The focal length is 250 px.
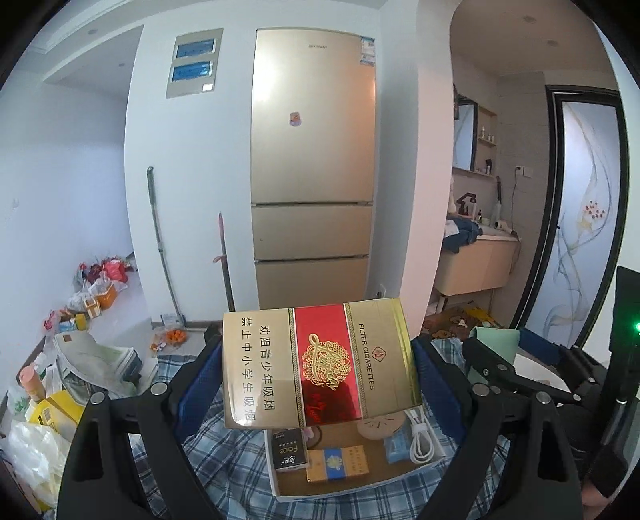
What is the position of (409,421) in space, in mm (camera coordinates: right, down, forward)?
(139, 236, 312)

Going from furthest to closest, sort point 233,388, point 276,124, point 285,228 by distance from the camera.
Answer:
point 285,228
point 276,124
point 233,388

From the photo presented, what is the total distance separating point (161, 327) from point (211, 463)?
168.8cm

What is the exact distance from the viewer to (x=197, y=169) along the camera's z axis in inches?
50.08

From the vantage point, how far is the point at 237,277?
5.228ft

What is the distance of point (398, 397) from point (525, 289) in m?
2.165

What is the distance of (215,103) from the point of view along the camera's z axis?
1129 mm

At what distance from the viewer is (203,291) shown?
1.587 m

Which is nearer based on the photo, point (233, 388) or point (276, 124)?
point (233, 388)

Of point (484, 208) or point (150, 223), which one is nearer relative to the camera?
point (150, 223)

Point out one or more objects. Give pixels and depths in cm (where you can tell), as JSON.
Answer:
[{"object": "blue packet", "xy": [400, 446], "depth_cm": 27.6}, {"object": "coiled white cable", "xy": [420, 438]}, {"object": "orange-and-blue pack", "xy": [337, 464], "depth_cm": 26.3}, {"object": "blue plaid cloth", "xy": [224, 464], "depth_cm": 24.5}, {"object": "open shallow white box", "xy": [280, 486]}, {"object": "round tan disc", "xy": [380, 426], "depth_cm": 30.8}]

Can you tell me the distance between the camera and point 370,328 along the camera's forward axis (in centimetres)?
11.0

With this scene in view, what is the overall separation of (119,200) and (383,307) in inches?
141.90

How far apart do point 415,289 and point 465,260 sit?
39.2cm

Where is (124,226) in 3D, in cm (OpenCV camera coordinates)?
(-264.8, -59.4, 251.9)

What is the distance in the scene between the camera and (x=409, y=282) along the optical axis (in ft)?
4.425

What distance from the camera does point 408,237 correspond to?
4.057 feet

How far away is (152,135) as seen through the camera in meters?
1.103
